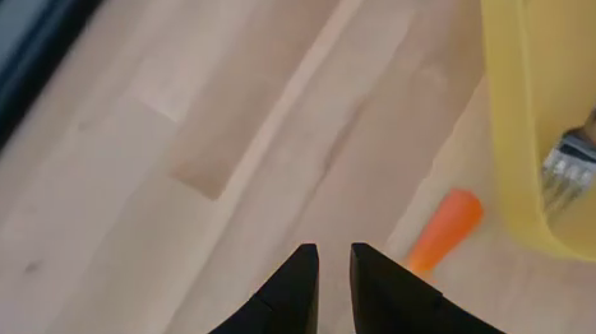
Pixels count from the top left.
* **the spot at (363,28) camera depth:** 0.250 m.
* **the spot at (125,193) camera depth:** 0.249 m.
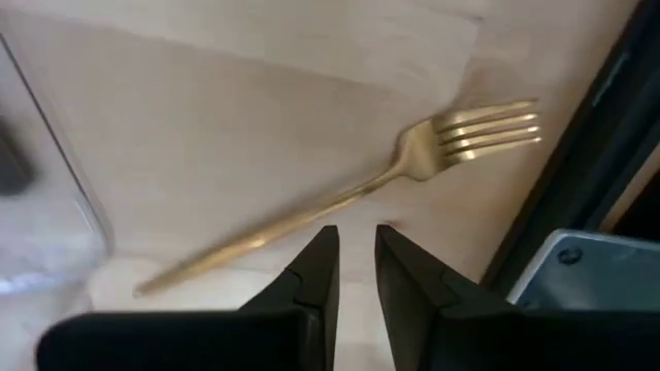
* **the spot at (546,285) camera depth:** 0.146 m.
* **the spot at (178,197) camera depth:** 0.139 m.
